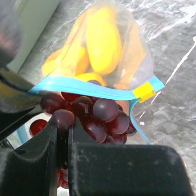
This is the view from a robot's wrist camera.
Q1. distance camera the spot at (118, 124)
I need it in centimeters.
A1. about 15 centimeters

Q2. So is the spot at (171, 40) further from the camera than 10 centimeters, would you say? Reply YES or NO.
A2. YES

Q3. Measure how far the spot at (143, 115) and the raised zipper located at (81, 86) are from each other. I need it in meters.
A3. about 0.21 meters

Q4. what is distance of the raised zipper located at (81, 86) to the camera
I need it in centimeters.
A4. about 14 centimeters

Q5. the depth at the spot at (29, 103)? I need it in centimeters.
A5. about 13 centimeters

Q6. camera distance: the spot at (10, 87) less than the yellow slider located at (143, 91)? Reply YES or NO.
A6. YES

